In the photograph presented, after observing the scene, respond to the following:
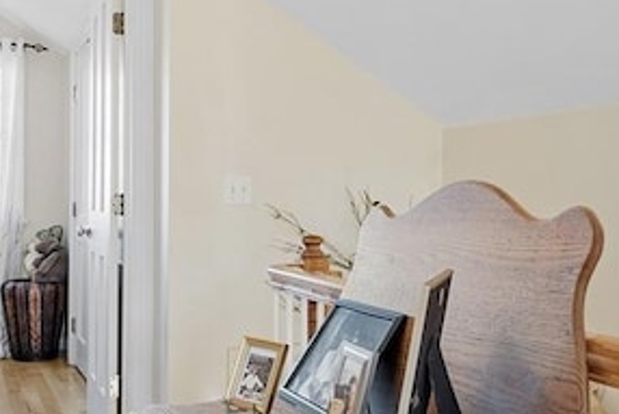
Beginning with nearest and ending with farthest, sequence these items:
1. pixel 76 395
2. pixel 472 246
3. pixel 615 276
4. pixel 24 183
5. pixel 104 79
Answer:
pixel 472 246 < pixel 615 276 < pixel 104 79 < pixel 76 395 < pixel 24 183

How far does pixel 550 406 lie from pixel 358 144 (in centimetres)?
257

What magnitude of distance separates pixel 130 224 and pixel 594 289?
71.5 inches

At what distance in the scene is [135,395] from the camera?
140 inches

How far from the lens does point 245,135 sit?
343 cm

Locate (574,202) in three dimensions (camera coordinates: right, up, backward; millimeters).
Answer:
(905, 15, -2941)

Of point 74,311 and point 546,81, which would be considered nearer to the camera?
point 546,81

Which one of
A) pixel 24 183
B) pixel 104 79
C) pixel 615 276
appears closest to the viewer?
pixel 615 276

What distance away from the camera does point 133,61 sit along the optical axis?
11.8 ft

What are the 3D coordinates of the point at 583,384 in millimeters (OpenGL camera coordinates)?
(337, -218, -1064)

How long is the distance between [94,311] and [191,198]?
1.31m

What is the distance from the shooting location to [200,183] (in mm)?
3358

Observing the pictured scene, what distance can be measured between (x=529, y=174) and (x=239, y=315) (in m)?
1.23

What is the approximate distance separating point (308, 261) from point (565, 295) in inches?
52.2

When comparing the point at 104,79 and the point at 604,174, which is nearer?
the point at 604,174

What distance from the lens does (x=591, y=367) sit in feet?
3.69

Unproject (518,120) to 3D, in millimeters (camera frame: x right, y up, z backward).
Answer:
(788, 327, -3251)

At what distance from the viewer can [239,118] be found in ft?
11.3

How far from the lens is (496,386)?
3.97 feet

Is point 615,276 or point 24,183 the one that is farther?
point 24,183

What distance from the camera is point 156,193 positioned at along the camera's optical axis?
3535 millimetres

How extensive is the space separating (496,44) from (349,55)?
806 millimetres

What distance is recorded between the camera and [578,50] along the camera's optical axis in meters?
2.65
